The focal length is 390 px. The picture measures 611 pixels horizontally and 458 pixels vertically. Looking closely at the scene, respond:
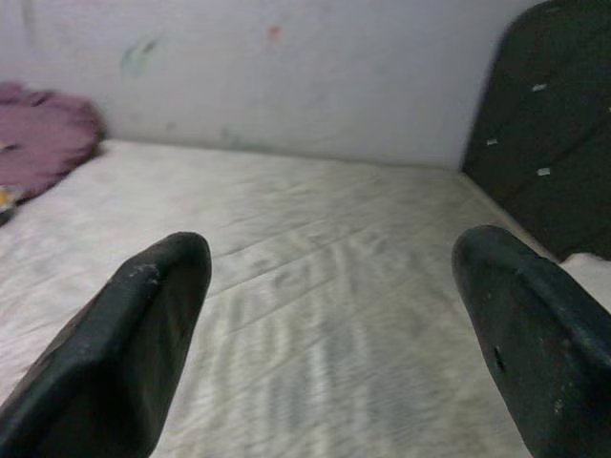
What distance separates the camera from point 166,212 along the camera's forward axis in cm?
90.4

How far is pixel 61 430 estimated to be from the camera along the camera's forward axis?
53 millimetres

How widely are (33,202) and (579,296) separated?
1.063 m

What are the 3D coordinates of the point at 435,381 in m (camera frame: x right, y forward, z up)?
(0.188, 0.572, -0.225)

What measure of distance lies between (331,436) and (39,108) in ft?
4.098

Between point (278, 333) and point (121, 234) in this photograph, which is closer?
point (278, 333)

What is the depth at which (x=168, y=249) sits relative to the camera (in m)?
0.082

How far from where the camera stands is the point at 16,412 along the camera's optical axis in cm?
5.1

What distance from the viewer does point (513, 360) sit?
76 millimetres

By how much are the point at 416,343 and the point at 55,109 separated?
121.3 cm

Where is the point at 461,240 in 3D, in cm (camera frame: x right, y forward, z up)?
(4.1, 10.4, -0.3)

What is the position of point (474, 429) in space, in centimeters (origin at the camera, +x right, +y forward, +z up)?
(21.9, 51.1, -26.6)

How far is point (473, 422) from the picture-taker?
52.1 cm

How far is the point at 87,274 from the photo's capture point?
689 millimetres

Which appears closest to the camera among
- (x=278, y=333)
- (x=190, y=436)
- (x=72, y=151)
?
(x=190, y=436)

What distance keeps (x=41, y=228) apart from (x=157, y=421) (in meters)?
0.898

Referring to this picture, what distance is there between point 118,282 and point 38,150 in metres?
1.221

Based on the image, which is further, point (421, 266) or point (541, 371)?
point (421, 266)

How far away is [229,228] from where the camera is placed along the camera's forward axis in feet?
2.871

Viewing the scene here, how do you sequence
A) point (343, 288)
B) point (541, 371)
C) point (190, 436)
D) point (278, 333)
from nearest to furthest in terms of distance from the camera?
point (541, 371) → point (190, 436) → point (278, 333) → point (343, 288)

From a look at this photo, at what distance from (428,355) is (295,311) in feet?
0.741

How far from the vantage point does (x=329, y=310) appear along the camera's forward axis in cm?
67.8
